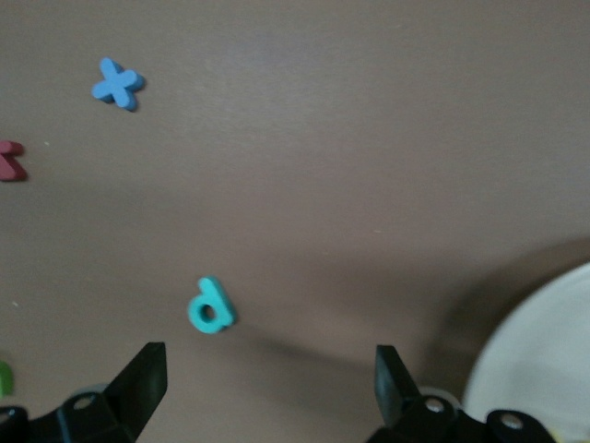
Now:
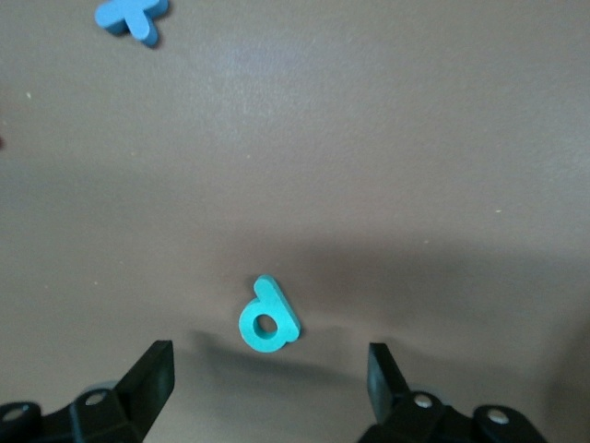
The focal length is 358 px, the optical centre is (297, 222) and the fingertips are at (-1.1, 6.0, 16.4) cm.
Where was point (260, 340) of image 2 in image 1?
[203, 323]
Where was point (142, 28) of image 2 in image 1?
[123, 99]
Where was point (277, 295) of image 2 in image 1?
[217, 291]
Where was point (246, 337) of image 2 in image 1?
[192, 320]
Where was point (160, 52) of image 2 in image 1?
[139, 113]
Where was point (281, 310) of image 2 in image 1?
[220, 303]
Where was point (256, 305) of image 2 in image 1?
[200, 297]
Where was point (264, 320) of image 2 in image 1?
[207, 309]
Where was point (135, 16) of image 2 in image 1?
[118, 91]
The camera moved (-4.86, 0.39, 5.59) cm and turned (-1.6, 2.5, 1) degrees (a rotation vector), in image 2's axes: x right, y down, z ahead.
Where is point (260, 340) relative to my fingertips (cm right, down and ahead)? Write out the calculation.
Same point in image 1: (203, 323)
Lens distortion: small
Corrected for the turn = (203, 323) rotated by (1.6, -2.5, -1) degrees = (189, 315)
Shift in x = 189 − 260 = -71 px
Pixels from centre = 189 − 297 = -108 px
Depth = (focal length × move right − pixels from centre × move ahead) ÷ shift = (358 × (-4.86) − (-108) × 5.59) ÷ (-71) = (-1739.88 − (-603.72)) ÷ (-71) = -1136.16 ÷ (-71) = 16.0 cm
Right of the camera = (x − centre x) × depth ÷ focal length = (260 − 297) × 16.0 ÷ 358 = -1.7 cm
Down from the camera = (y − centre y) × depth ÷ focal length = (340 − 222) × 16.0 ÷ 358 = 5.3 cm
Offset = (right, down, depth) − fingertips = (-1.7, 5.3, 16.0) − (-1.1, 6.0, 16.4) = (-0.6, -0.7, -0.4) cm
Between the fingers? yes
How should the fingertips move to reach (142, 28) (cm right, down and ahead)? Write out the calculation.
Same point in image 1: (123, 99)
Lens distortion: small
Corrected for the turn = (123, 99) rotated by (1.6, -2.5, -1) degrees = (99, 88)
Shift in y = 88 − 28 = 60 px
Pixels from centre = 88 − 222 = -134 px
Depth = (focal length × move down − pixels from centre × move ahead) ÷ shift = (358 × 0.39 − (-134) × 5.59) ÷ 60 = (139.62 − (-749.06)) ÷ 60 = 888.68 ÷ 60 = 14.8 cm
Right of the camera ≈ -6.5 cm
Down from the camera ≈ -8.2 cm
Offset = (right, down, depth) − fingertips = (-6.5, -8.2, 14.8) − (-1.1, 6.0, 16.4) = (-5.4, -14.2, -1.6) cm
Between the fingers? no
